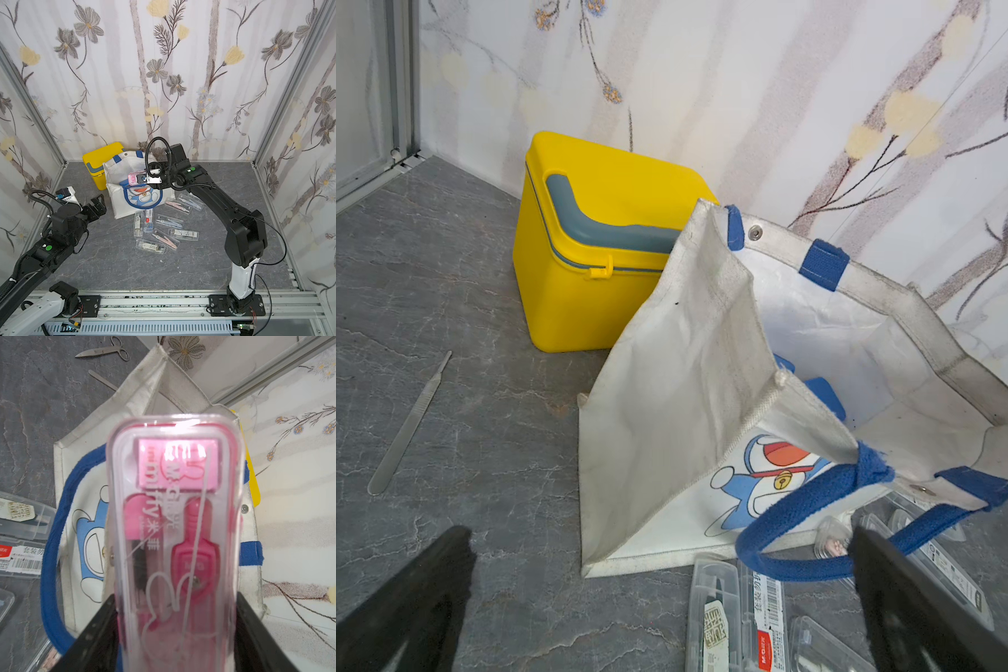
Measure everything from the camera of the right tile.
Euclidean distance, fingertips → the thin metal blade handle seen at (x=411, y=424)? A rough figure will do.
0.28 meters
